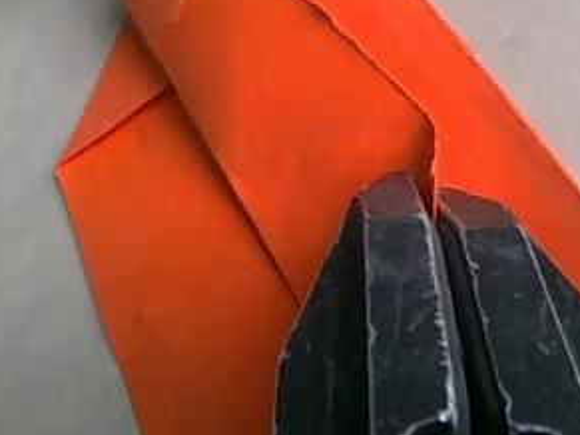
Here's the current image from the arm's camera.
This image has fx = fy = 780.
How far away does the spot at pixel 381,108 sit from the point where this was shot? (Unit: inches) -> 4.6 inches
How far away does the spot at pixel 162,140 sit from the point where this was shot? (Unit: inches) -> 5.5 inches
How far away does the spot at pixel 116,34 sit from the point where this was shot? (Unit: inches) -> 6.4 inches
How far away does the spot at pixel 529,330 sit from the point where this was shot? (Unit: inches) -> 2.7 inches
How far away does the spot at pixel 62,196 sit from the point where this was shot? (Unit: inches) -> 6.0 inches
